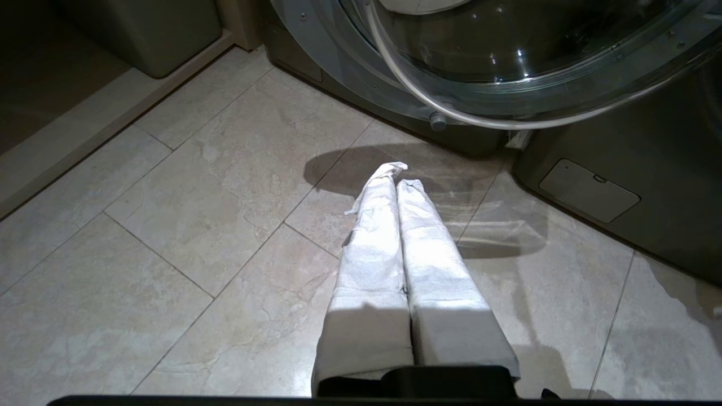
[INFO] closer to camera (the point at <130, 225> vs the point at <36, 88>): The point at <130, 225>.
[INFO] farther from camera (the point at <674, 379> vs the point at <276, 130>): The point at <276, 130>.
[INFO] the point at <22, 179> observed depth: 0.785 metres.
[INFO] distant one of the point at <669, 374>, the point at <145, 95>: The point at <145, 95>.
